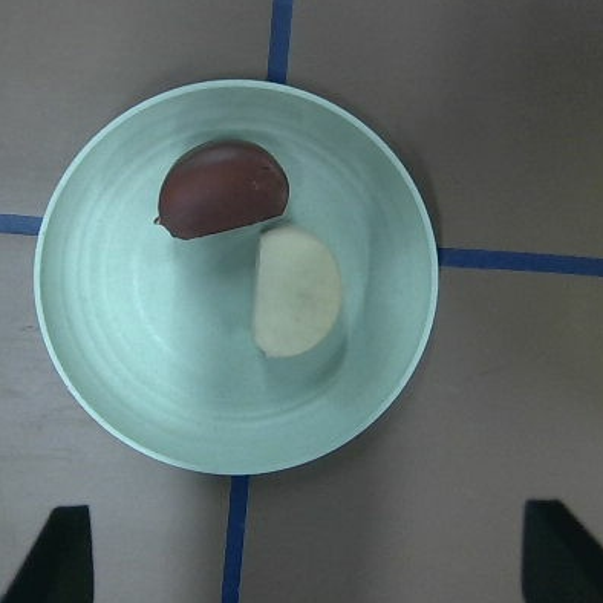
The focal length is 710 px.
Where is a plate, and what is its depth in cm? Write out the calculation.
Location: (143, 309)
Endpoints: (34, 277), (436, 277)
Span in the image = 436 - 34 = 402 px
Physical span ≈ 19.8 cm
Depth = focal length × physical span / span in the image = 710 × 19.8 / 402 = 35.0 cm
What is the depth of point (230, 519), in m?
0.40
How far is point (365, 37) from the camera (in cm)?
35.4
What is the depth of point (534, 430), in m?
0.40
